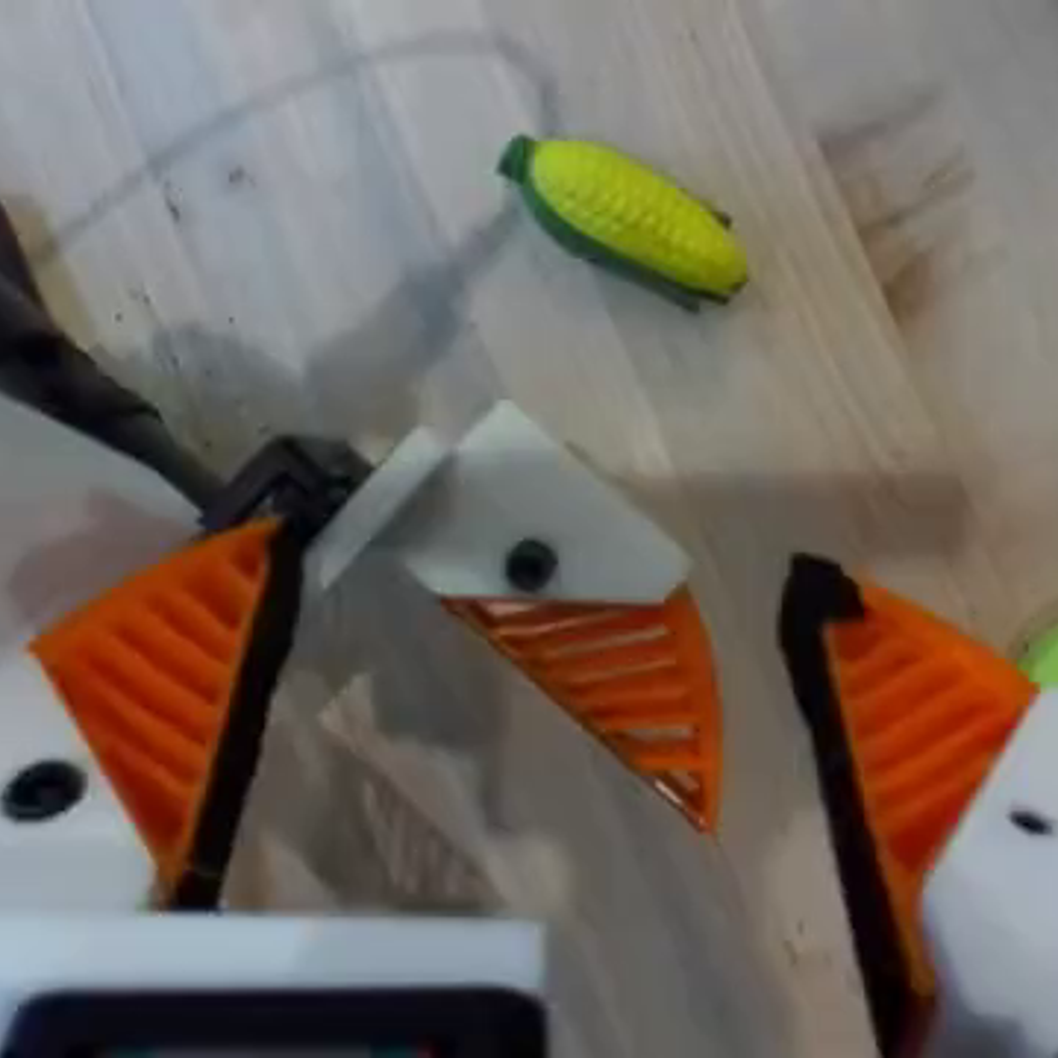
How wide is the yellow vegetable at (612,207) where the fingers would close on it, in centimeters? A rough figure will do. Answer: Best guess: 4 centimeters.
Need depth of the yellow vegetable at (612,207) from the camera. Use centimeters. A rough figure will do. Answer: Maybe 36 centimeters.
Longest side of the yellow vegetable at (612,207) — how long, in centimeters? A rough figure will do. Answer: That's around 9 centimeters.
